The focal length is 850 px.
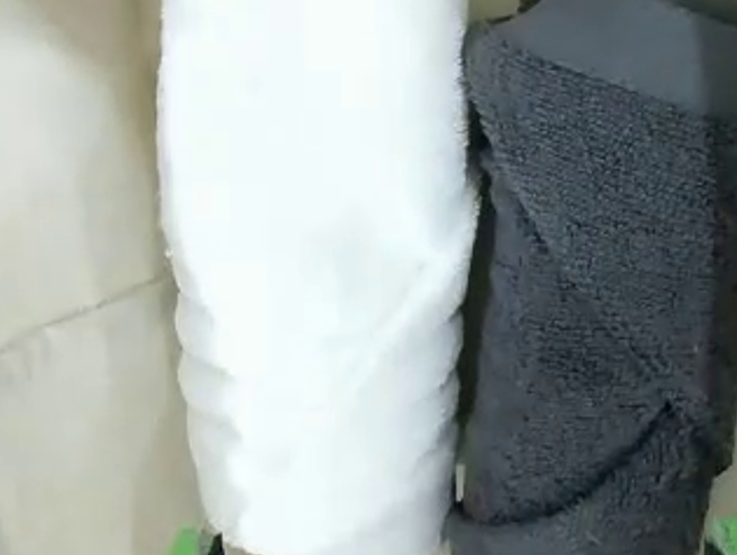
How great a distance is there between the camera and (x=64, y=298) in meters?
0.235

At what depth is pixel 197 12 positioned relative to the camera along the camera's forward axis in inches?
7.77

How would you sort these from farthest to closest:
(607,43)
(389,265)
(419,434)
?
(419,434)
(389,265)
(607,43)

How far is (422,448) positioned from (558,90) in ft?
0.350

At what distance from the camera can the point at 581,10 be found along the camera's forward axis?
0.189 metres

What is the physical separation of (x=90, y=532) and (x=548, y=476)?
0.134 meters

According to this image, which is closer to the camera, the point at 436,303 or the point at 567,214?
the point at 567,214

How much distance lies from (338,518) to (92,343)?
90mm

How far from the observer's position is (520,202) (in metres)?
0.205

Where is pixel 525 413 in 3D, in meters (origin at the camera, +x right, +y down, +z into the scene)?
(0.041, 0.035, 0.217)

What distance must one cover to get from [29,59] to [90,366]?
3.58 inches

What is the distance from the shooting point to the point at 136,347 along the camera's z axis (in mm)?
264

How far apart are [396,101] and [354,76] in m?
0.012

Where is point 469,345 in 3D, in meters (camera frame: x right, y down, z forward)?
(0.028, 0.019, 0.237)

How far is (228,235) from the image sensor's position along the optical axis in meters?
0.214

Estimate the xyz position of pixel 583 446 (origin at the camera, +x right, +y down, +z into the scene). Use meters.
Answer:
(0.055, 0.043, 0.210)

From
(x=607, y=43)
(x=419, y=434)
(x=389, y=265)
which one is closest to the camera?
(x=607, y=43)

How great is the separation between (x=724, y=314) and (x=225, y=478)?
145 millimetres

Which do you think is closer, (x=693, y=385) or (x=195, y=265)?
(x=693, y=385)

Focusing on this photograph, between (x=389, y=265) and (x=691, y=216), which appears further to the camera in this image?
(x=389, y=265)

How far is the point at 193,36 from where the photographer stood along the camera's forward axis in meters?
0.200

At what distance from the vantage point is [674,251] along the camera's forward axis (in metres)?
0.193

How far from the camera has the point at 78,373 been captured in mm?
241
